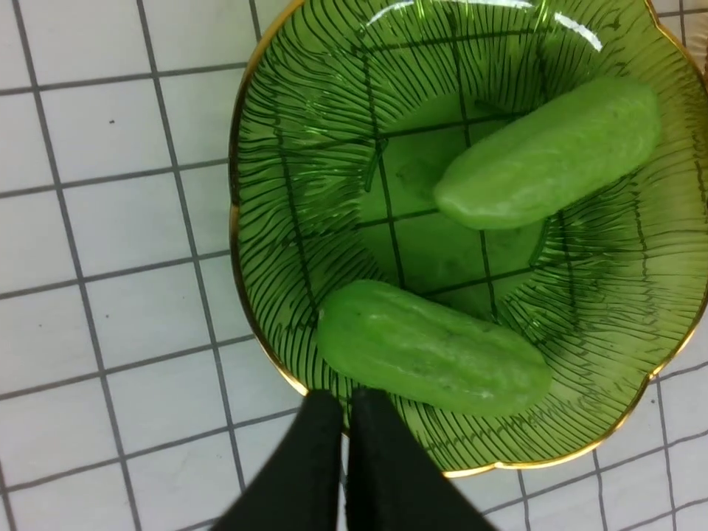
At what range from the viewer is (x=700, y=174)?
0.346m

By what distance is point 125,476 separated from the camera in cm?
28.6

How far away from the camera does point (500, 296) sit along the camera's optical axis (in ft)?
1.133

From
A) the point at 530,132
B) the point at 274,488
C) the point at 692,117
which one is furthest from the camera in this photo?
the point at 692,117

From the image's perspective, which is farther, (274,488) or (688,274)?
(688,274)

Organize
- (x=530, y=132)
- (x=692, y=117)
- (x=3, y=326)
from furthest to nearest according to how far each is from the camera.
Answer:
(x=692, y=117)
(x=530, y=132)
(x=3, y=326)

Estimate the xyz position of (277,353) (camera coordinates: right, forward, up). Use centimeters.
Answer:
(-3.1, 27.1, -3.6)

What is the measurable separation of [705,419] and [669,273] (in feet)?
0.349

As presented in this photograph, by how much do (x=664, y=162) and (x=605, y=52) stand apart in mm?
65

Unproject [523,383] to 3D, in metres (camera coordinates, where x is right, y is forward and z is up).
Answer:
(0.075, 0.299, -0.052)

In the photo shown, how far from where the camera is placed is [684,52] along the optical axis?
1.086ft

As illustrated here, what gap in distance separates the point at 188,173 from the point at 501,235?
15.9cm

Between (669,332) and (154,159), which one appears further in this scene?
(669,332)

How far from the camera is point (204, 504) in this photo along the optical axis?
0.299 meters

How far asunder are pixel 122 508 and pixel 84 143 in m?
0.157

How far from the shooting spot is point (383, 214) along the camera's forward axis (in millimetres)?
321

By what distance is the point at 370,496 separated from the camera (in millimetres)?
82

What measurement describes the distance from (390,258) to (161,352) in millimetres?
115

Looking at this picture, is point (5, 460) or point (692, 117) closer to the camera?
point (5, 460)

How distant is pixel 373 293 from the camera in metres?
0.281

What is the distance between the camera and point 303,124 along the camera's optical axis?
0.300 metres

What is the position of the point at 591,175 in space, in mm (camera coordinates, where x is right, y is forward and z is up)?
(107, 306, 41)

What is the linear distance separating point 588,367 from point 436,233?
107 mm
